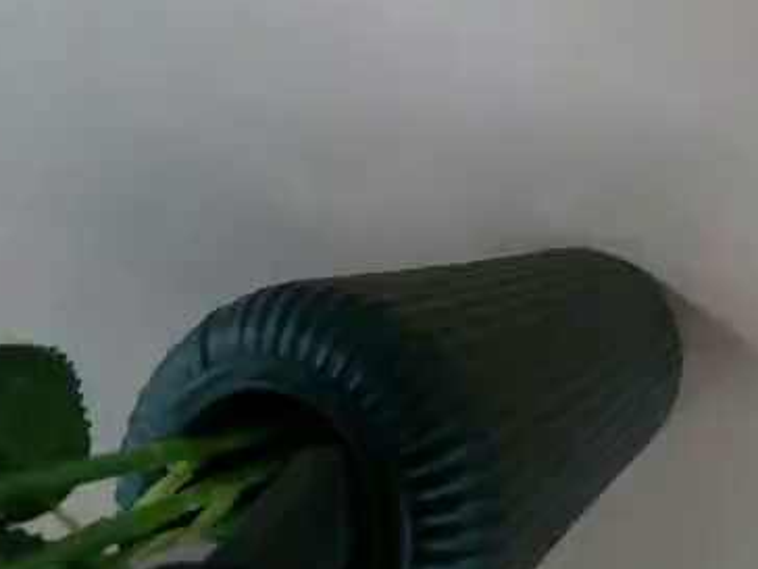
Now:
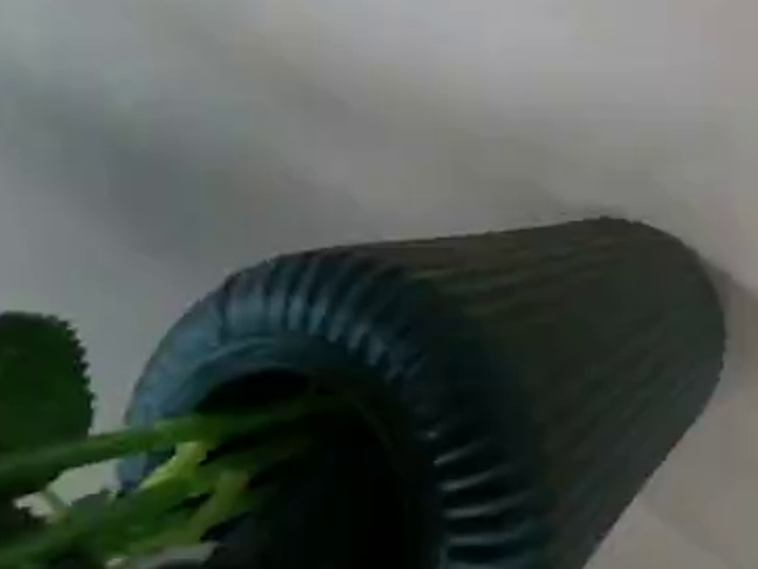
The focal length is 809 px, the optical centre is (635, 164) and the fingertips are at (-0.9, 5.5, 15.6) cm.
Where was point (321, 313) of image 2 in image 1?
[286, 343]
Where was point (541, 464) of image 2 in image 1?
[500, 479]
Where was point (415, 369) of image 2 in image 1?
[383, 391]
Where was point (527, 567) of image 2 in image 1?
out of view
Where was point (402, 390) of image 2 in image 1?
[373, 411]
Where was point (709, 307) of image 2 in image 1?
[666, 334]
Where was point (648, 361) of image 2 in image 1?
[605, 386]
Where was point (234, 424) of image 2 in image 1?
[220, 444]
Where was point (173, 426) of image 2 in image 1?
[165, 447]
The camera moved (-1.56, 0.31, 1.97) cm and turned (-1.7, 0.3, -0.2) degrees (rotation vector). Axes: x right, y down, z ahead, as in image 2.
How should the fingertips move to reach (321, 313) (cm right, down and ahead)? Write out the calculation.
Match in image 1: (286, 343)
Lens distortion: small
With the camera's turn undone = (286, 343) rotated by (1.7, -0.3, 0.2) degrees = (283, 317)
Parallax in x = 283 - 321 = -38 px
Pixels from centre = 283 - 635 = -352 px
Depth = (focal length × move right - pixels from centre × move ahead) / parallax = (809 × (-1.56) - (-352) × 1.97) / (-38) = (-1262.04 - (-693.44)) / (-38) = -568.6 / (-38) = 15.0 cm
Right of the camera = (x - centre x) × depth / focal length = (321 - 635) × 15.0 / 809 = -5.8 cm
Down from the camera = (y - centre y) × depth / focal length = (313 - 164) × 15.0 / 809 = 2.8 cm
Offset = (right, down, depth) - fingertips = (-5.8, 2.8, 15.0) - (-0.9, 5.5, 15.6) = (-4.9, -2.7, -0.6) cm
Between the fingers? no
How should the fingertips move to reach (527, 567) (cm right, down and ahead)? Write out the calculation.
Match in image 1: out of view, so can't triangulate
Depth by eye ≈ 13.9 cm
Right of the camera = (x - centre x) × depth / focal length = (527 - 635) × 13.9 / 809 = -1.9 cm
Down from the camera = (y - centre y) × depth / focal length = (567 - 164) × 13.9 / 809 = 6.9 cm
Offset = (right, down, depth) - fingertips = (-1.9, 6.9, 13.9) - (-0.9, 5.5, 15.6) = (-1.0, 1.4, -1.7) cm
Between the fingers? maybe
